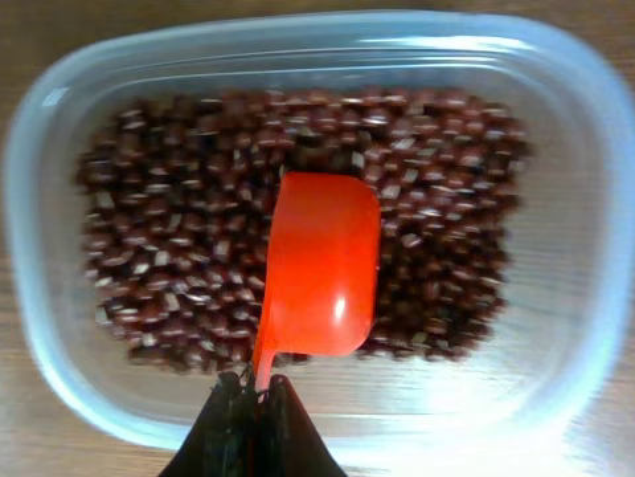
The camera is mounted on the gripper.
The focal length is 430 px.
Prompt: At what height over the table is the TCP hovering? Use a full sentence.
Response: The tool tip's height over the table is 98 mm.

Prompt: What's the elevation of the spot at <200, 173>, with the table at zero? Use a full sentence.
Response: Relative to the table, the height of the spot at <200, 173> is 52 mm.

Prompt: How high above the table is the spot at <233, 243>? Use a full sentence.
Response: The spot at <233, 243> is 49 mm above the table.

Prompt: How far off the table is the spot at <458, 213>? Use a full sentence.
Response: Relative to the table, the height of the spot at <458, 213> is 40 mm.

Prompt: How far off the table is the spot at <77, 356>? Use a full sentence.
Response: Measured up from the table, the spot at <77, 356> is at 71 mm.

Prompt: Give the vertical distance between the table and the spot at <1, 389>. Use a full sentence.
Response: Relative to the table, the height of the spot at <1, 389> is 0 mm.

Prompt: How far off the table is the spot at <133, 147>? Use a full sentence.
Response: Relative to the table, the height of the spot at <133, 147> is 55 mm.

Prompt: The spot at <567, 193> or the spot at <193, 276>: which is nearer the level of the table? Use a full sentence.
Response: Of the spot at <567, 193> and the spot at <193, 276>, the spot at <567, 193> is lower.

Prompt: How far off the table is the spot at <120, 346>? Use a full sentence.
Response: Relative to the table, the height of the spot at <120, 346> is 57 mm.

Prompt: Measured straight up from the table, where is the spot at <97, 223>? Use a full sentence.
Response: Relative to the table, the height of the spot at <97, 223> is 58 mm.

